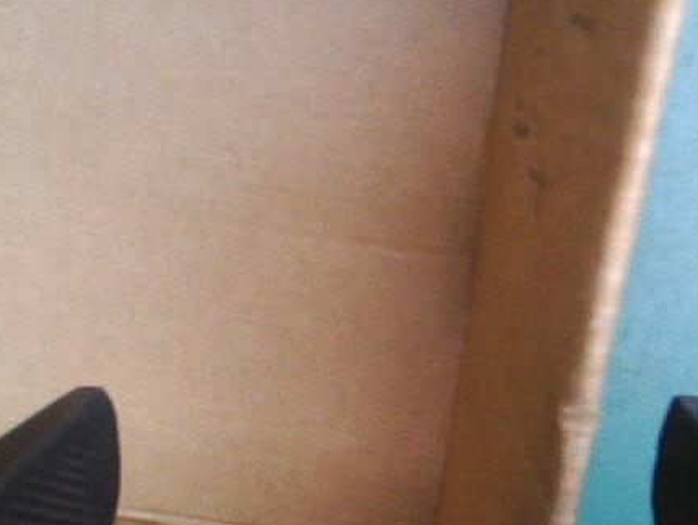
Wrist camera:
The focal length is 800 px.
1. how far apart point column 86, row 236 and point column 476, row 85
Report lengths in cm.
10.2cm.
2. Checking: how far is point column 606, row 433 from point column 375, row 142 (cm)?
9.4cm.
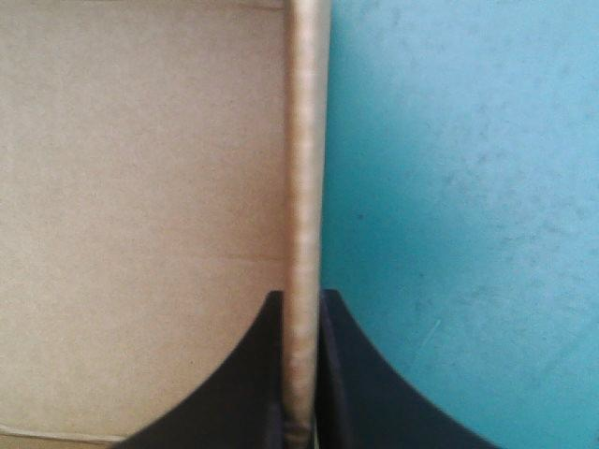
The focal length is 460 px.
3. how far apart point column 423, row 133 and point column 419, row 88
Report lengths in cm.
1.6cm.
4. Checking: how far is point column 125, row 216 from point column 593, row 326 (cm)?
17.3cm.
